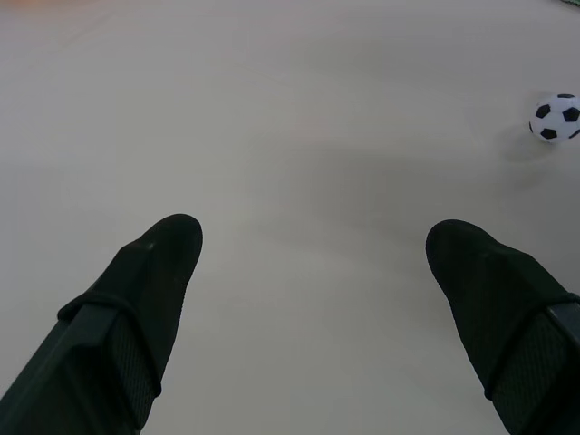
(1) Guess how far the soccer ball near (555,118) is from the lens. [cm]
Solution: about 16.5 centimetres
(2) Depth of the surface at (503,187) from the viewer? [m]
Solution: about 0.176 metres
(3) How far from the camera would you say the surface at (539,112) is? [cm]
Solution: about 16.9 centimetres
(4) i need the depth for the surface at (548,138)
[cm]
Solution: about 17.0 centimetres
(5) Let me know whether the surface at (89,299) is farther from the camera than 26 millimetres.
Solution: yes
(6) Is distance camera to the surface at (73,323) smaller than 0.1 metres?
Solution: yes
